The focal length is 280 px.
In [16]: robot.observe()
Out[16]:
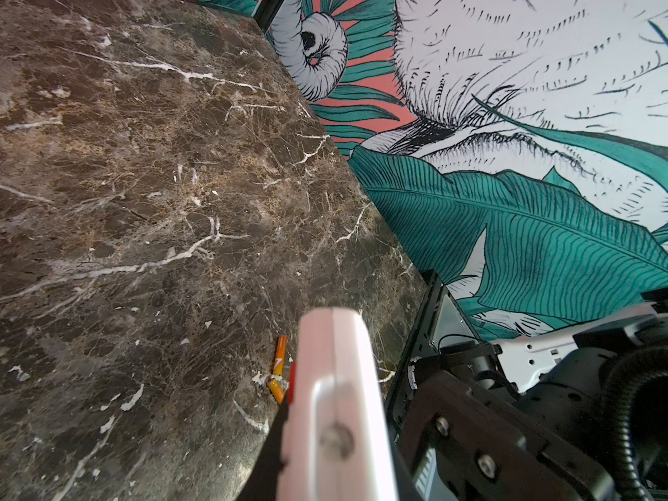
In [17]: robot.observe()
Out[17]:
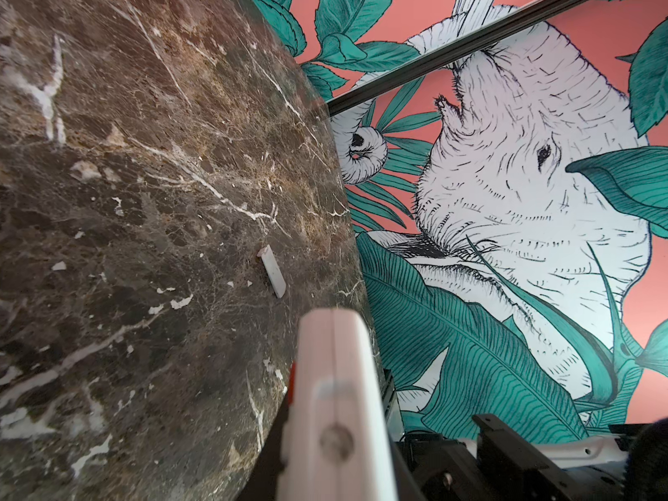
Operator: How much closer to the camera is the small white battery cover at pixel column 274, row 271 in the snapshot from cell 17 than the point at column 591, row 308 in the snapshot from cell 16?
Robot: 0.283 meters
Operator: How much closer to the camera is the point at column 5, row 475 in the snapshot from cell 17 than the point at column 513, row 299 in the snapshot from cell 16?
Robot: 0.568 meters
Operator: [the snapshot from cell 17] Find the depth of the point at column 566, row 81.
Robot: approx. 0.657 meters
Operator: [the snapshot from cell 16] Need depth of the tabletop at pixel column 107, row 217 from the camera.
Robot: approx. 0.274 meters
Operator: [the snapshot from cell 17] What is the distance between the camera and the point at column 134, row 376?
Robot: approx. 0.173 meters
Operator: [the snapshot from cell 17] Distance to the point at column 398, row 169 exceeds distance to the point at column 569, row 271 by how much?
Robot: approx. 0.148 meters
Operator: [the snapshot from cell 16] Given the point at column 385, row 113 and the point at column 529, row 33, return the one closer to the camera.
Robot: the point at column 529, row 33
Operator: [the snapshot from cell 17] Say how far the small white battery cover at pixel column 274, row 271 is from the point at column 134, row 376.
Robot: approx. 0.176 meters
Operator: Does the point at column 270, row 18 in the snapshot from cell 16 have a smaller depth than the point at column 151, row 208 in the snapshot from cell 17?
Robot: nope
